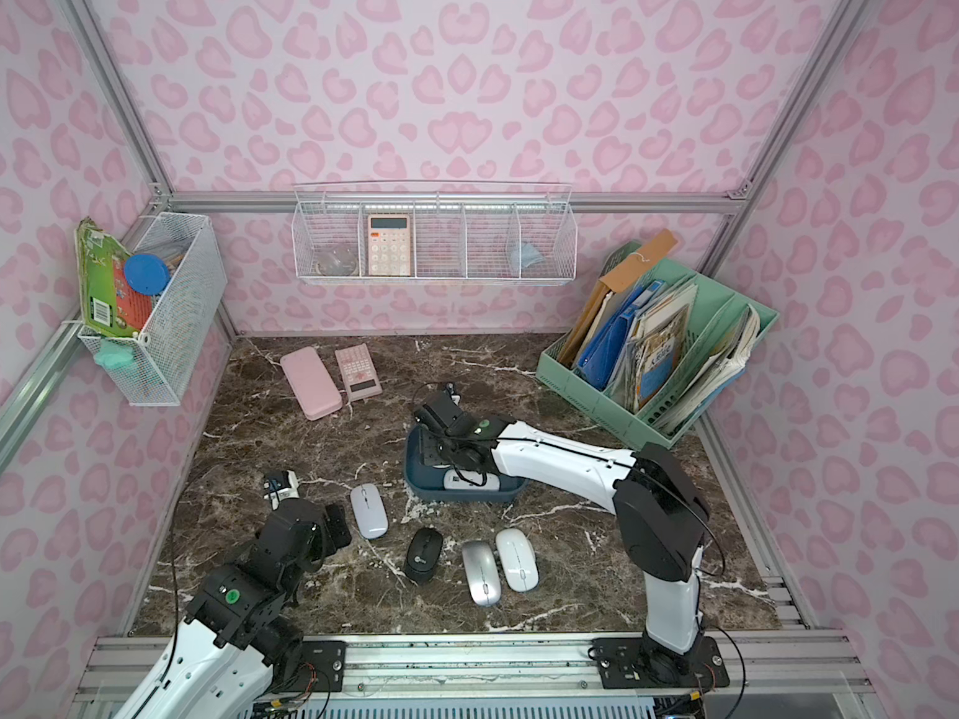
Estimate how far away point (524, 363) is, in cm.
116.3
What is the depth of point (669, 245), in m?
0.920
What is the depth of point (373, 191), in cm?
97.5
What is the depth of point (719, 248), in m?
1.040
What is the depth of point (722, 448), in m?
1.054
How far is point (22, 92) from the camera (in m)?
0.649
